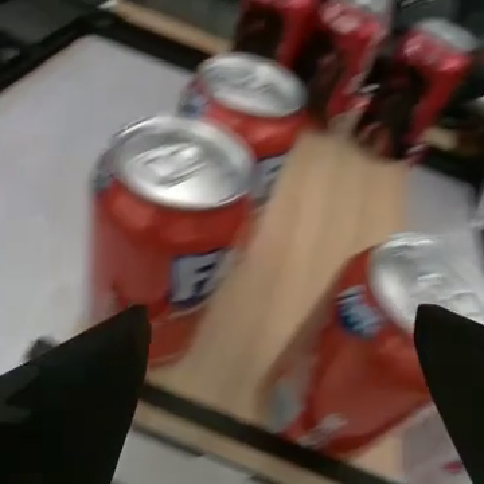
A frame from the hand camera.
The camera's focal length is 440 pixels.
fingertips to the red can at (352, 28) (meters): 0.334
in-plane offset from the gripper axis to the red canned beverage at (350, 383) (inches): 1.3 to the right, 2.1 down
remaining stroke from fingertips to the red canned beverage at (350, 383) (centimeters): 4.5
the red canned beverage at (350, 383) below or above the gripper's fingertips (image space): below
